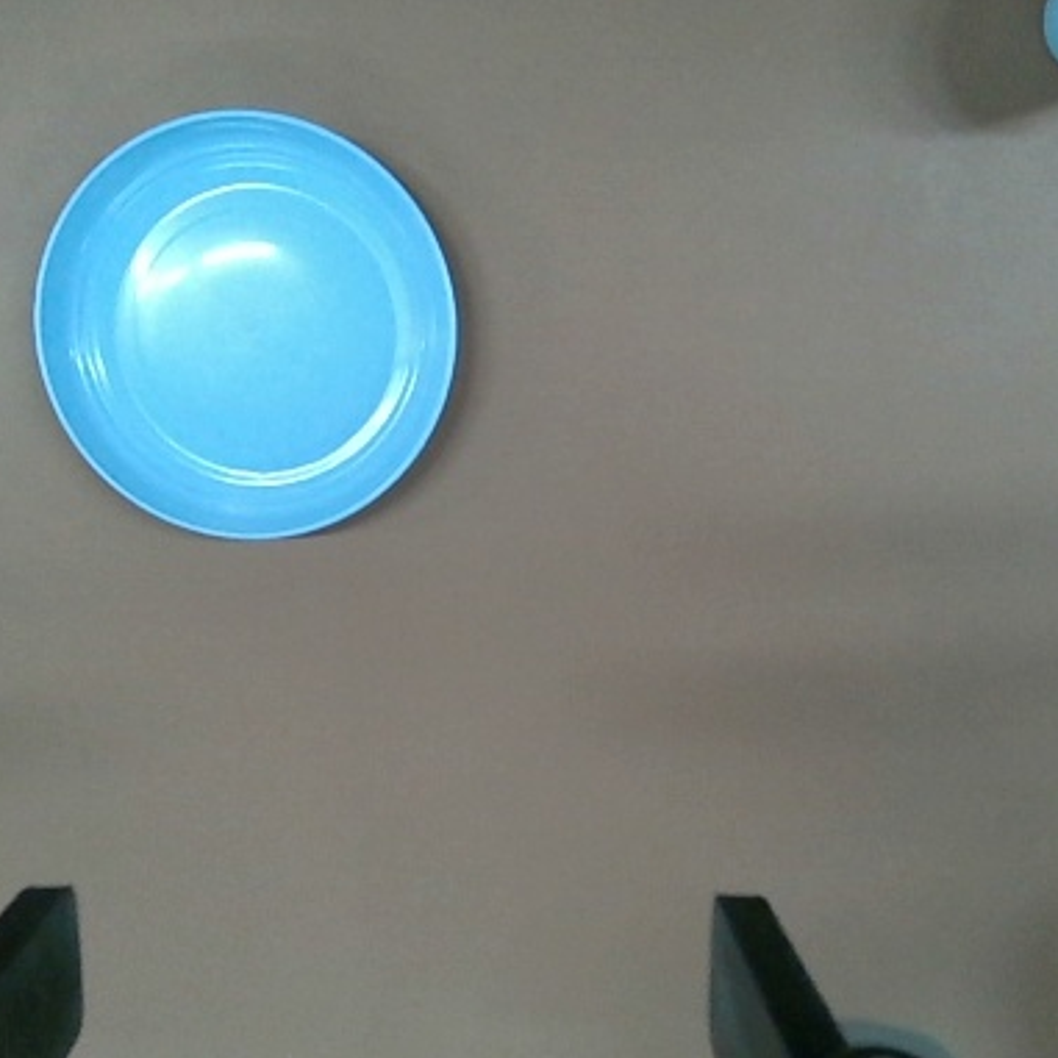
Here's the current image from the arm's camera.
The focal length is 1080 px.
Edge to edge, the blue plate spans 19.8 cm.
